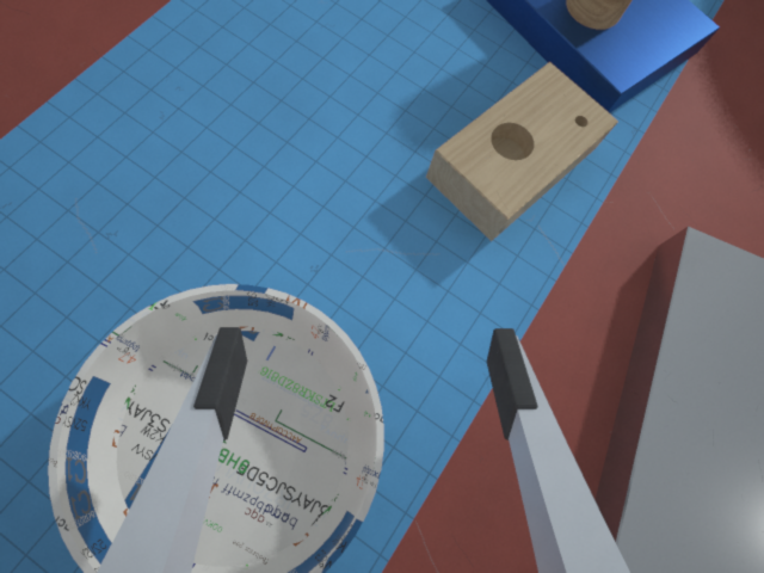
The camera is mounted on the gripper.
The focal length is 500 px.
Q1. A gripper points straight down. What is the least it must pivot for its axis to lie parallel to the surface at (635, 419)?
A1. 0°

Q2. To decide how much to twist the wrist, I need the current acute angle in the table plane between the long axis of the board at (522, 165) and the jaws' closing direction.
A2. 43°

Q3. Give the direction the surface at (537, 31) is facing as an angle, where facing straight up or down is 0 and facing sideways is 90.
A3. 90°

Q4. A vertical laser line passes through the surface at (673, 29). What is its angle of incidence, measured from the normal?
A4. 0°

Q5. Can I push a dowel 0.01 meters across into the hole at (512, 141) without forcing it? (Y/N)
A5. Y

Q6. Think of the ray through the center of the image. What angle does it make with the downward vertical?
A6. 20°

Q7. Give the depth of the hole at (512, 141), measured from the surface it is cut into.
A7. 0.01 meters

